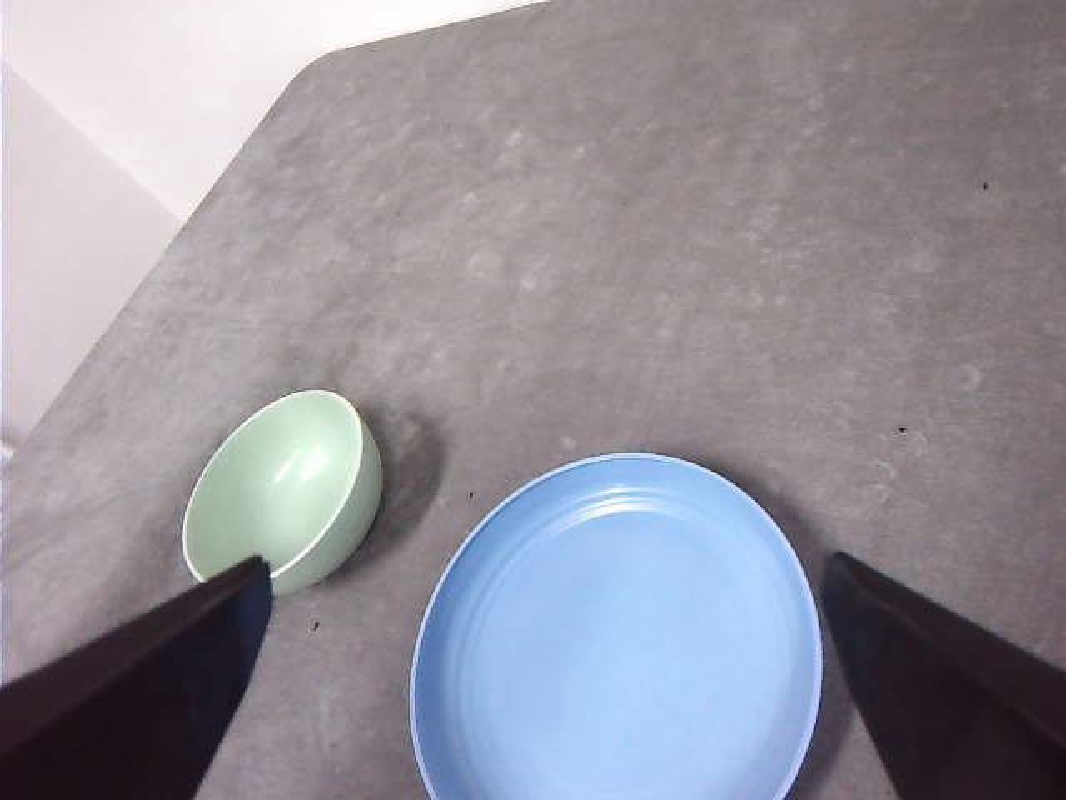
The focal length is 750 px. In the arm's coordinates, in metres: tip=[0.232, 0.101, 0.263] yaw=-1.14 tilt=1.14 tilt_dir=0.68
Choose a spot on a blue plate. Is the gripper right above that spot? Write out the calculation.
Blue plate: pixel (620, 645)
Spot straight below the gripper: below the image
Gap right in the image ≈ -0.080 m
Gap up in the image ≈ 0.086 m
Image right, in the arm's axes = (cos(yaw), sin(yaw)) = (cos(-1.14), sin(-1.14)) = (0.418, -0.909)
Image up, in the arm's axes = (-sin(yaw), cos(yaw)) = (0.909, 0.418)
Move = gap right · image right + gap up · image up = -0.080 · (0.418, -0.909) + 0.086 · (0.909, 0.418) = (0.045, 0.109) m
Goal = tip + move = (0.232, 0.101) + (0.045, 0.109) = (0.277, 0.210) m
Length of the move = √(0.045² + 0.109²) = 0.118 m
Lined up (within 0.02 m)? 0.118 ≥ 0.02, so no
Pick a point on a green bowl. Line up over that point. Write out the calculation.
Green bowl: pixel (287, 492)
Spot straight below the gripper: below the image
Gap right in the image ≈ -0.316 m
Gap up in the image ≈ 0.234 m
Image right, in the arm's axes = (cos(yaw), sin(yaw)) = (cos(-1.14), sin(-1.14)) = (0.418, -0.909)
Image up, in the arm's axes = (-sin(yaw), cos(yaw)) = (0.909, 0.418)
Move = gap right · image right + gap up · image up = -0.316 · (0.418, -0.909) + 0.234 · (0.909, 0.418) = (0.081, 0.385) m
Goal = tip + move = (0.232, 0.101) + (0.081, 0.385) = (0.313, 0.486) m
Length of the move = √(0.081² + 0.385²) = 0.393 m
Lined up before moving (within 0.02 m)? 0.393 ≥ 0.02, so no
